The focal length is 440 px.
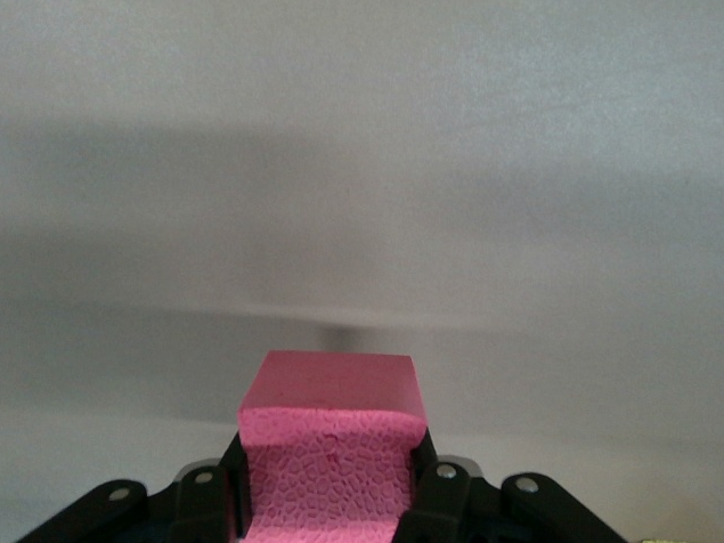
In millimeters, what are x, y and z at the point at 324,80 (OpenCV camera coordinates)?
(-16, -81, 186)

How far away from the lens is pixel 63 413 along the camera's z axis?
236 millimetres

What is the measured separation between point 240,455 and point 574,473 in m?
0.208

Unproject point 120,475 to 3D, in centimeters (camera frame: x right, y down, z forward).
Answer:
(-13.7, 11.6, 24.9)

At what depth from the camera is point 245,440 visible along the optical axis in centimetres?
12.9

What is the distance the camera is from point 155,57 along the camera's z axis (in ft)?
0.601

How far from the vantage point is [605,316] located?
0.220 metres

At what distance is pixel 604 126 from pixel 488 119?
52 millimetres

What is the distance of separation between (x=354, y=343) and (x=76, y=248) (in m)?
0.140

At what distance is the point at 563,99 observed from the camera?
7.44 inches

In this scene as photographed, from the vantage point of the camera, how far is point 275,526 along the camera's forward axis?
0.131m

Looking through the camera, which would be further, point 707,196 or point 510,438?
point 510,438

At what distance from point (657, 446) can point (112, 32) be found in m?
0.339

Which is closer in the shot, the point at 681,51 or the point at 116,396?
the point at 681,51

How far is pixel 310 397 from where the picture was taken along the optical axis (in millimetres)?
138

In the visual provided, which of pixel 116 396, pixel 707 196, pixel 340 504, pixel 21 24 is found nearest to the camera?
pixel 340 504

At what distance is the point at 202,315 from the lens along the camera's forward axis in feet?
0.716

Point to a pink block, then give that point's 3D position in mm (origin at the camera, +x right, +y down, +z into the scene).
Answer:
(330,453), at (-9, 54, 130)
